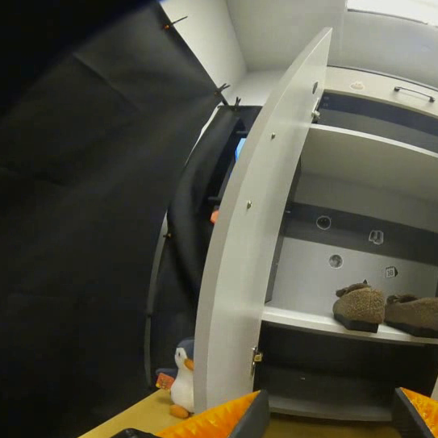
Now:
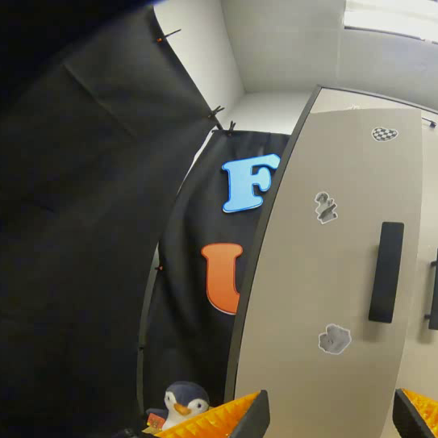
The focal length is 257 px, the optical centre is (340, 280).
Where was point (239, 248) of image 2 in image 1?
hidden
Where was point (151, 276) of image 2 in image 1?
[159, 244]
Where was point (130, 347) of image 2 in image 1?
[137, 315]
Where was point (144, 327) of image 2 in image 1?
[152, 295]
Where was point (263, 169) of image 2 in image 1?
hidden
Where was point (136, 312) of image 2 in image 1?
[144, 280]
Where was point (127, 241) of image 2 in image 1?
[135, 212]
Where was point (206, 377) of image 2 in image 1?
hidden
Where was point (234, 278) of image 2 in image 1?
hidden
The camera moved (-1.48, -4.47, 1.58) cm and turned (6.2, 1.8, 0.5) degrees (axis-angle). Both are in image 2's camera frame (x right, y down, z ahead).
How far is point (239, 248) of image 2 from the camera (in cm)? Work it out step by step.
Match in image 1: hidden, so can't triangulate
Depth by eye ≈ 85.5 cm
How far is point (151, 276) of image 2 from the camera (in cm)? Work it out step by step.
Match in image 1: (159, 244)
Lens distortion: too large to triangulate
Depth by eye ≈ 82.0 cm
